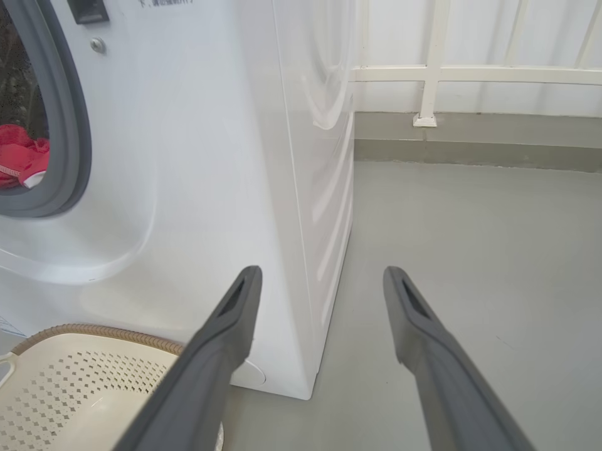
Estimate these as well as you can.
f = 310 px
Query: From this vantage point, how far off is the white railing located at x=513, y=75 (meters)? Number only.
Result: 0.918
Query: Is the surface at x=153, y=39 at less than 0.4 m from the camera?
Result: yes
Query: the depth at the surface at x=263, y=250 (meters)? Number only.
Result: 0.241
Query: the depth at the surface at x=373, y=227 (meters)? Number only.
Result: 0.756
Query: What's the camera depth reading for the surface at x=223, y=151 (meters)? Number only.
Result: 0.195
